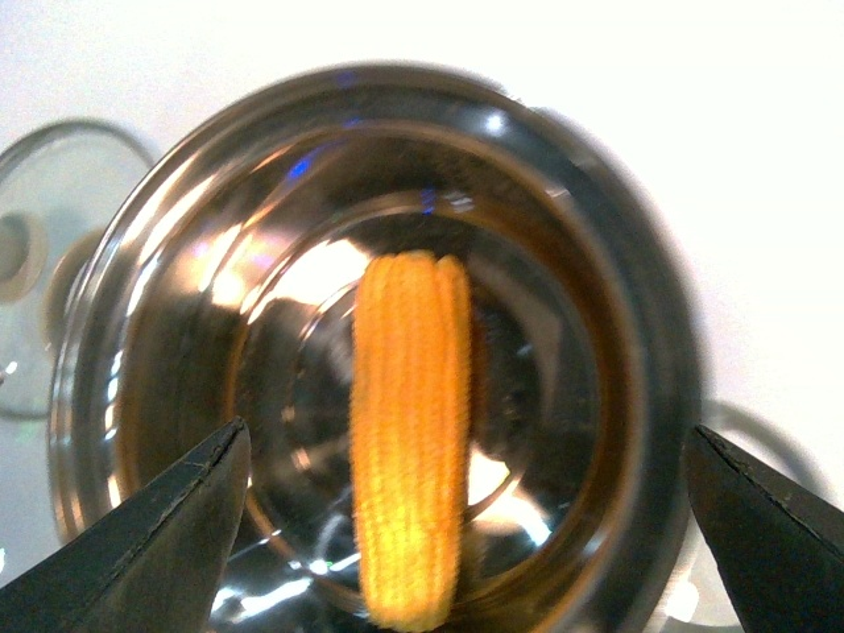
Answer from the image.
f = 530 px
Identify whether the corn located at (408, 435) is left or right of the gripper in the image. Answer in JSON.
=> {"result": "left"}
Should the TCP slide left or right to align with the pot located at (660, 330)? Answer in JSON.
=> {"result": "right"}
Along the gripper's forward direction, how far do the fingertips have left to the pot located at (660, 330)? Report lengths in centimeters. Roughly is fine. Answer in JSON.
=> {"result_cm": 6}
